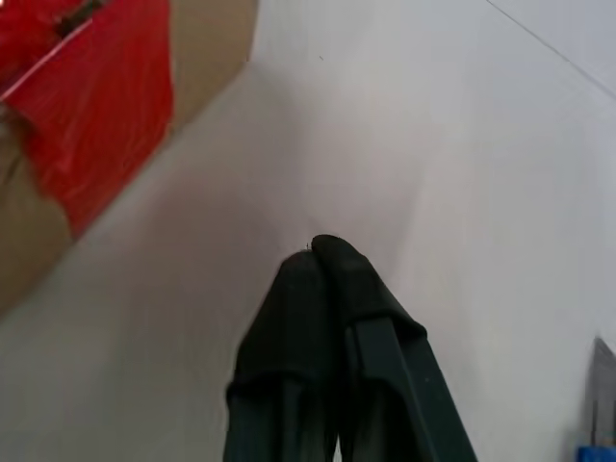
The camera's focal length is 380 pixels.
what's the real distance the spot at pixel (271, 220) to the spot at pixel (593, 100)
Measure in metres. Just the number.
0.201
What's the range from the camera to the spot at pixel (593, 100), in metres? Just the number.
0.208
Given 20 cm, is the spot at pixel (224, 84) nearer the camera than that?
Yes
